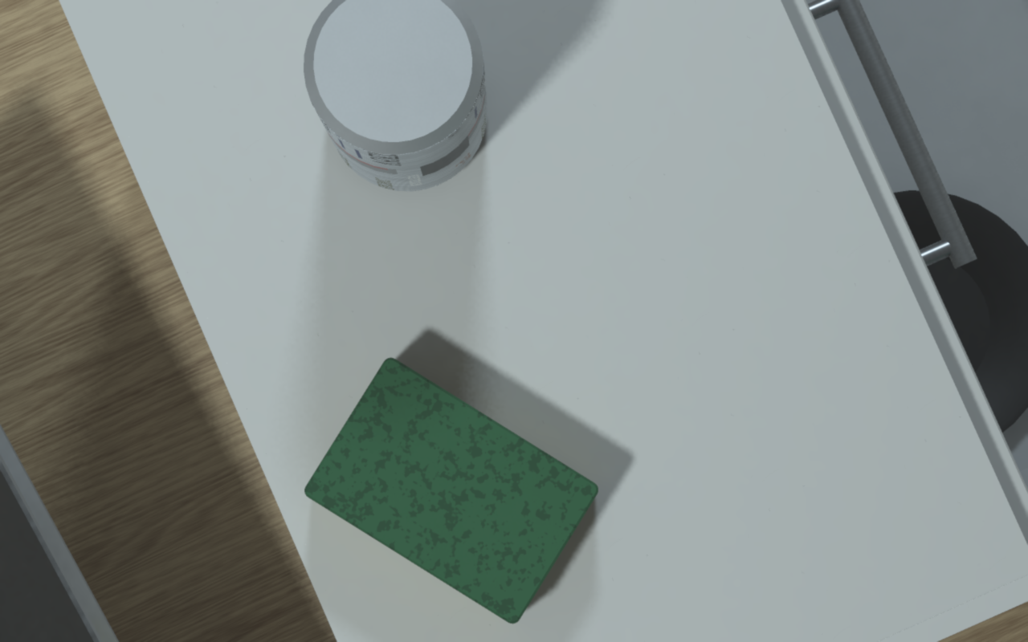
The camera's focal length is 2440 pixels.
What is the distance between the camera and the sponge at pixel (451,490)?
96.3 centimetres
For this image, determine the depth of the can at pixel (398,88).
88.8 centimetres
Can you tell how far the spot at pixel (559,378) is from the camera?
100.3 centimetres
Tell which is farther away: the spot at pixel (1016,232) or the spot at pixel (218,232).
the spot at pixel (1016,232)
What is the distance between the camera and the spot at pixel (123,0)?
101.4 centimetres
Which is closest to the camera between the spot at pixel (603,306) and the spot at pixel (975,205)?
the spot at pixel (603,306)
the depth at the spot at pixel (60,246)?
133.2 centimetres
